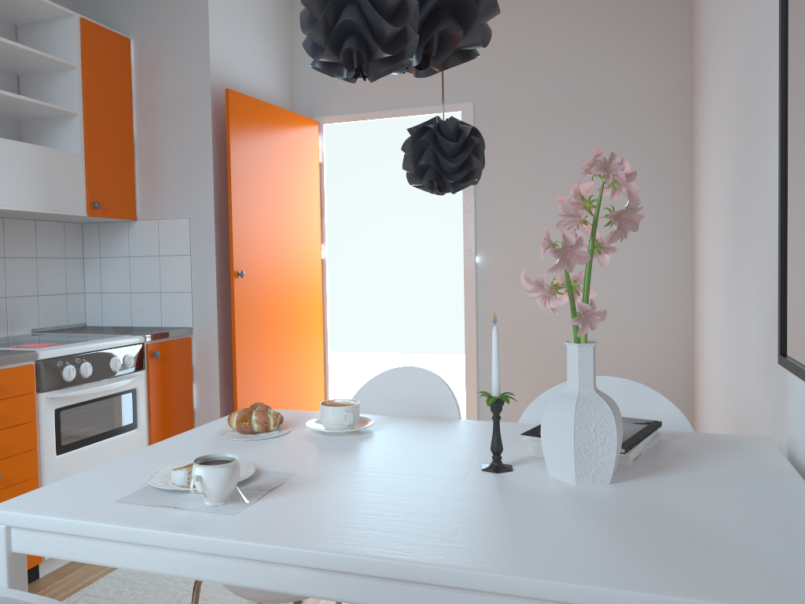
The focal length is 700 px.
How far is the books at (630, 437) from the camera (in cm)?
143.5
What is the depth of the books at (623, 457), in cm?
143.4
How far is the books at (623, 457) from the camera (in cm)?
143.0
